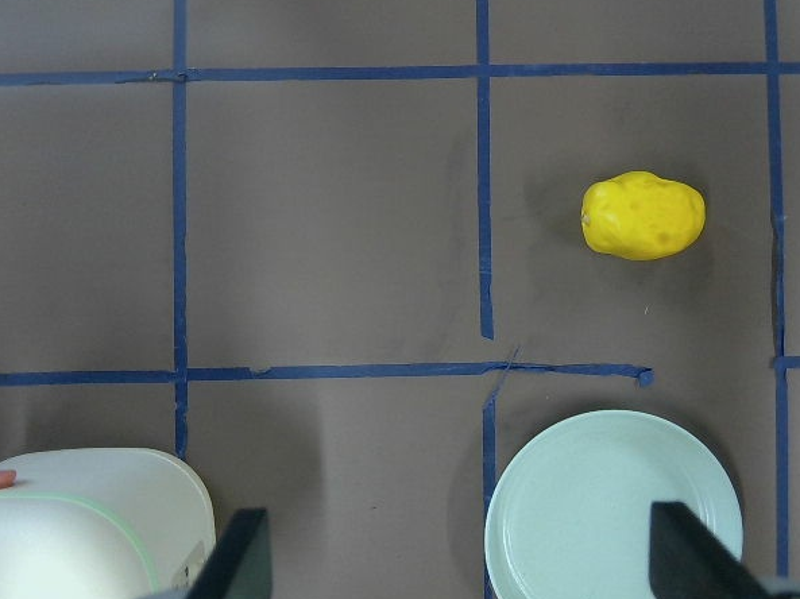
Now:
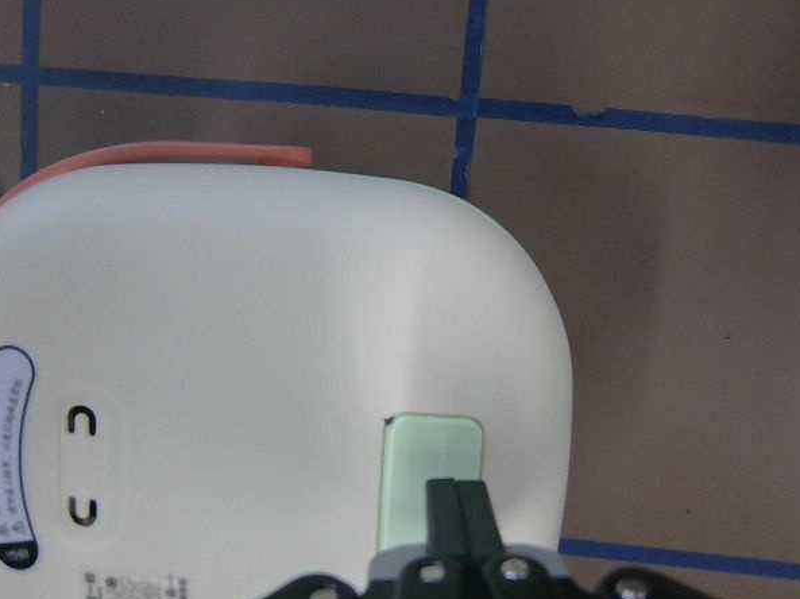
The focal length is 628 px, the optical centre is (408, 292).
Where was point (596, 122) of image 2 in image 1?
[266, 376]
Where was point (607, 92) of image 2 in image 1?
[270, 356]
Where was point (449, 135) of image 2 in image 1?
[170, 395]
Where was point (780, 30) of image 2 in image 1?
[372, 307]
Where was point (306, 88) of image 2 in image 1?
[71, 373]
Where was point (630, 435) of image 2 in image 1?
[320, 584]
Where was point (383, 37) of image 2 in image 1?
[119, 336]
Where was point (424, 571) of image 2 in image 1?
on the gripper
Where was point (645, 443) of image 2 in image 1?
[331, 589]
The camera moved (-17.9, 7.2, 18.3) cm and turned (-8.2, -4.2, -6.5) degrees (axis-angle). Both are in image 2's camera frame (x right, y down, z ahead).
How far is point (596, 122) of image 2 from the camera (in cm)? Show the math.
Match in image 1: (266, 376)
Lens distortion: small
Without the rotation = (266, 376) rotated by (8.2, 4.2, 6.5) degrees = (311, 272)
Disparity in x = 311 - 596 = -285 px
Pixels from centre = 311 - 408 = -97 px
Depth = (focal length * move right - pixels from centre * move ahead) / disparity = (628 * (-17.9) - (-97) * 18.3) / (-285) = (-11241.2 - (-1775.1)) / (-285) = -9466.1 / (-285) = 33.2 cm
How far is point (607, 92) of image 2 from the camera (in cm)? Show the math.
Match in image 1: (270, 356)
Lens distortion: small
Without the rotation = (270, 356) rotated by (8.2, 4.2, 6.5) degrees = (317, 253)
Disparity in x = 317 - 607 = -290 px
Pixels from centre = 317 - 408 = -91 px
Depth = (focal length * move right - pixels from centre * move ahead) / disparity = (628 * (-17.9) - (-91) * 18.3) / (-290) = (-11241.2 - (-1665.3)) / (-290) = -9575.9 / (-290) = 33.0 cm
